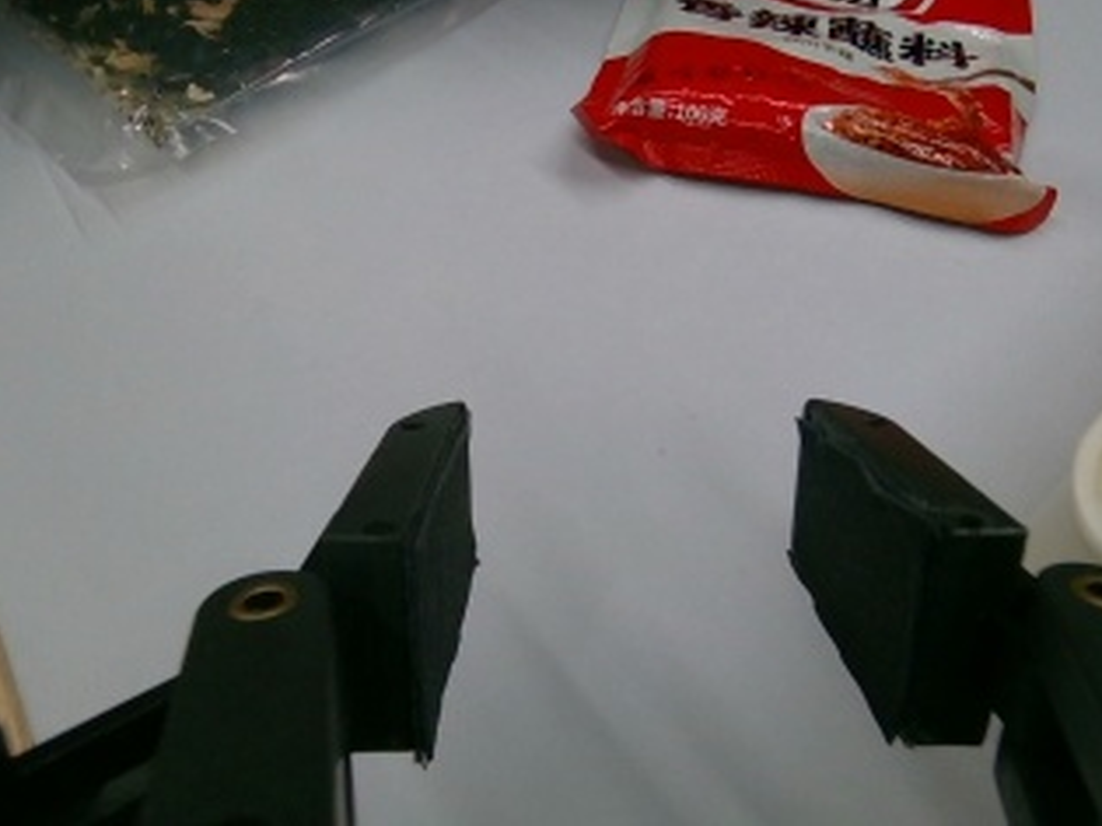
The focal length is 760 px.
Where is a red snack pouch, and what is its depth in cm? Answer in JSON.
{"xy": [820, 89], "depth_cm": 23.9}
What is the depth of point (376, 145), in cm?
25.7
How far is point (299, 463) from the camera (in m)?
0.183
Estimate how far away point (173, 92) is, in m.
0.251
